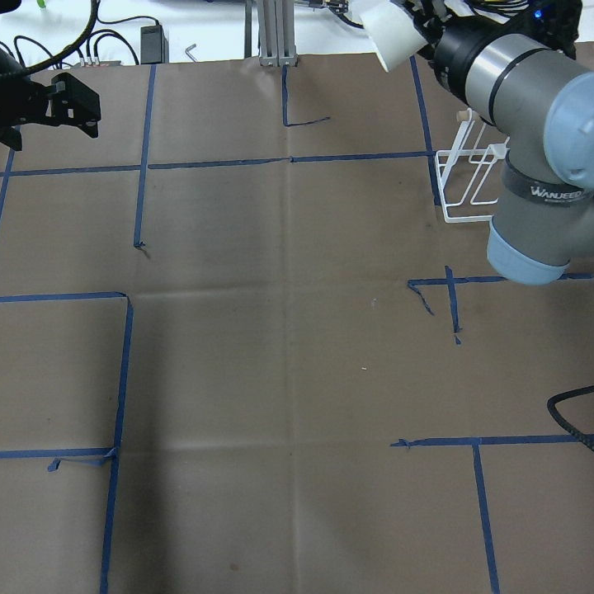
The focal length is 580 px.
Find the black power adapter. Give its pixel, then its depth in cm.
(154, 48), 119.3 cm
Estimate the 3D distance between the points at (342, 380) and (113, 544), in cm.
37.3
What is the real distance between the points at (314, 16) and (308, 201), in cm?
52.4
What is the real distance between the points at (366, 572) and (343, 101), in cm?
75.9
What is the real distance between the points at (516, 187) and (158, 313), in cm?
56.0
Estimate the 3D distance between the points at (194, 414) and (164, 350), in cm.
11.0
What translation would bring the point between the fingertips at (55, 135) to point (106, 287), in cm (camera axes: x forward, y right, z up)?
25.3, -1.7, -16.7
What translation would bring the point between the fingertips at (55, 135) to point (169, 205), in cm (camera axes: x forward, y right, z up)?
30.7, 7.1, -3.1
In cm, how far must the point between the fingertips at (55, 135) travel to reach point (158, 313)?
31.9
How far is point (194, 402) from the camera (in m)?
0.82
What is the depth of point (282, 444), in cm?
78.9
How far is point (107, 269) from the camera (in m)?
0.91
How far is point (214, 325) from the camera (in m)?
0.86
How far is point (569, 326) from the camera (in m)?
0.83
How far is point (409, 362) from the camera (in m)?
0.83
